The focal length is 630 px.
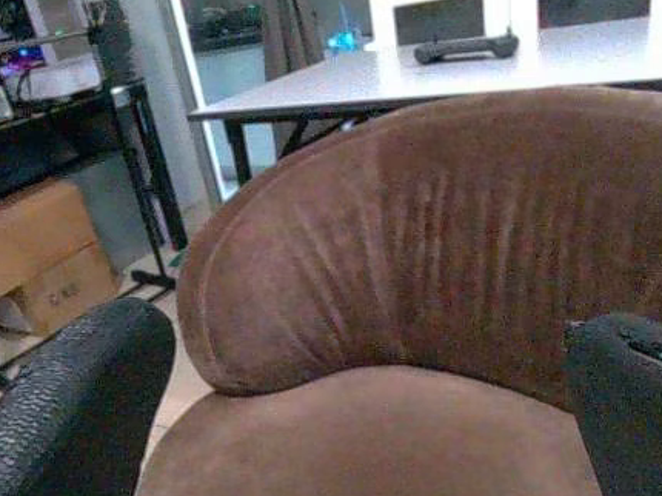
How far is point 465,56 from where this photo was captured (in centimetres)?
124.1

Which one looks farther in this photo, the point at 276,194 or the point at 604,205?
the point at 276,194

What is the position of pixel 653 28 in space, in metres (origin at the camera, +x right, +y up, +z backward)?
(0.609, 0.413, -1.222)

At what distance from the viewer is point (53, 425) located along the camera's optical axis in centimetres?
6.5

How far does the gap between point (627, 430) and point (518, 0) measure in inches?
61.54

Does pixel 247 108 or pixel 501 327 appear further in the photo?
pixel 247 108

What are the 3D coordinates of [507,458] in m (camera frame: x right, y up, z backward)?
(0.196, -0.235, -0.689)

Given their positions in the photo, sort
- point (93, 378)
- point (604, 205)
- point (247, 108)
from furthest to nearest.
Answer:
point (247, 108) → point (604, 205) → point (93, 378)

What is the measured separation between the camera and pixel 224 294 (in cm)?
86.9

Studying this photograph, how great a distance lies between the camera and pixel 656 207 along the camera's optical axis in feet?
2.188

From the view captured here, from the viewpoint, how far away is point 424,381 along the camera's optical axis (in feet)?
2.841

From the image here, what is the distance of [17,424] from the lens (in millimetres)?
64

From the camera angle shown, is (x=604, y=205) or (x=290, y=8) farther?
(x=290, y=8)

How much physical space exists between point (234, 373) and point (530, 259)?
433 millimetres

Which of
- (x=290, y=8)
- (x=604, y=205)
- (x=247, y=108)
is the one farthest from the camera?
(x=290, y=8)

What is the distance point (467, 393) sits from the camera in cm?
82.1

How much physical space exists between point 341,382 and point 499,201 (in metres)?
0.335

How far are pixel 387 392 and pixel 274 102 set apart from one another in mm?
604

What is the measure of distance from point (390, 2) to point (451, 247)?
3.305 ft

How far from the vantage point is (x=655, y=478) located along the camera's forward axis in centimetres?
7.6

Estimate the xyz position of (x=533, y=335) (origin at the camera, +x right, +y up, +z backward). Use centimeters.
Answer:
(24.9, -10.8, -77.1)

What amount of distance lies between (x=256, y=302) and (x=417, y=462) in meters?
0.319

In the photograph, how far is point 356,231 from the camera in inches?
35.11
